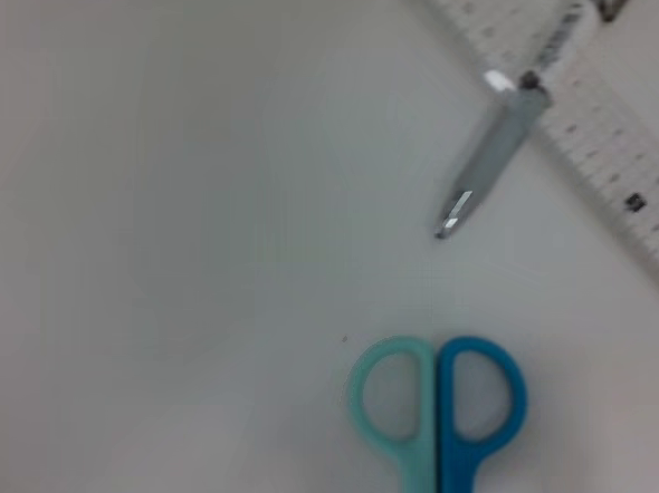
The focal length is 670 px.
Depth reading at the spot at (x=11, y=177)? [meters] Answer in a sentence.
The depth is 0.227 m.

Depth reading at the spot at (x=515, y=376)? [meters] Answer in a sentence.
The depth is 0.204 m.

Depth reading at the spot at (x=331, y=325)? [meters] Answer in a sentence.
The depth is 0.211 m.

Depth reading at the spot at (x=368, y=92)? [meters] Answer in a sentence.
The depth is 0.224 m.

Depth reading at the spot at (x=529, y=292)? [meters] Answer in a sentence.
The depth is 0.209 m.

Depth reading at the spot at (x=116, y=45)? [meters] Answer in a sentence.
The depth is 0.233 m.

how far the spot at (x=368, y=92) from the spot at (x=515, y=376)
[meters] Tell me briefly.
Around 0.102 m.

